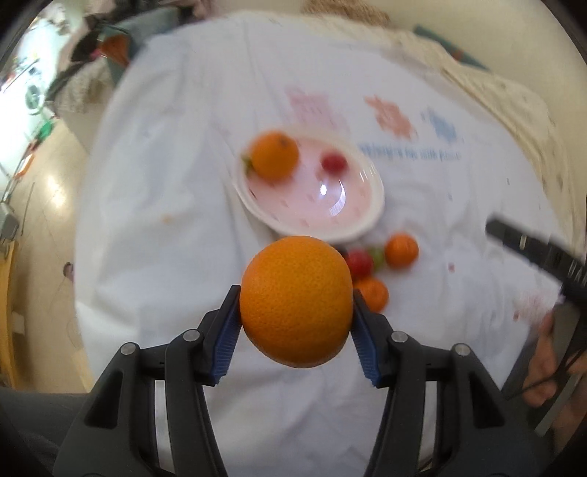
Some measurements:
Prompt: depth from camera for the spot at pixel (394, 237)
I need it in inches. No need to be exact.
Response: 10 inches

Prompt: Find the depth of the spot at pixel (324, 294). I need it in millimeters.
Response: 88 millimeters

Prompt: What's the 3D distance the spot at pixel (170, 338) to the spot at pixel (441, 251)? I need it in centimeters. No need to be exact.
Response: 35 centimeters

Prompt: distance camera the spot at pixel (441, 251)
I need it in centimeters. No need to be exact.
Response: 28 centimeters

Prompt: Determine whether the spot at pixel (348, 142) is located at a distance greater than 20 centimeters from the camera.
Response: yes

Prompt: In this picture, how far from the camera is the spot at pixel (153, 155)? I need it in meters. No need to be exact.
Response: 0.26 meters

